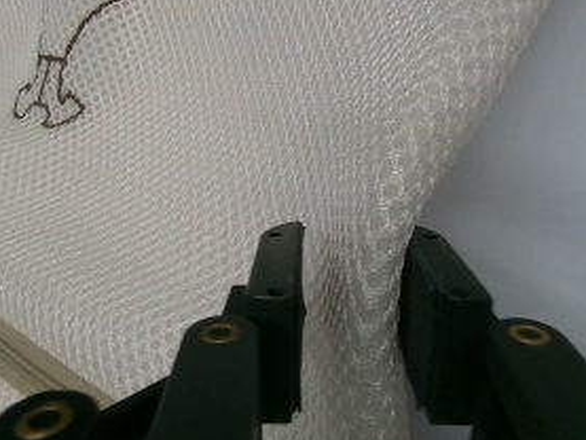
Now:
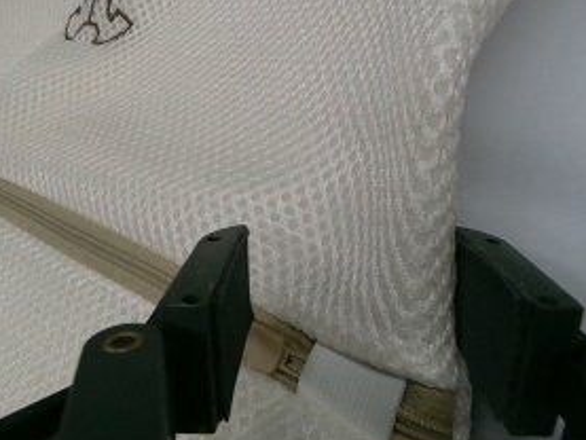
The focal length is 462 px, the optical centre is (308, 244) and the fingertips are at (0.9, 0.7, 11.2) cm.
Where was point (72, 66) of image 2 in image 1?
[19, 151]
